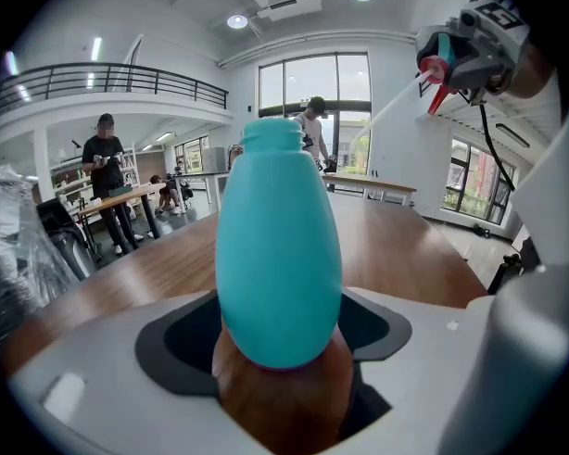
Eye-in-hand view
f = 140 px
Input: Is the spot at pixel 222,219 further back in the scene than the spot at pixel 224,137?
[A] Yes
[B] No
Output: [B]
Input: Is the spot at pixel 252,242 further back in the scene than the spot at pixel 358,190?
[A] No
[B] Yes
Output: [A]
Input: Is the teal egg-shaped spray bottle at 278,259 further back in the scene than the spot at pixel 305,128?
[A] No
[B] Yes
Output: [A]
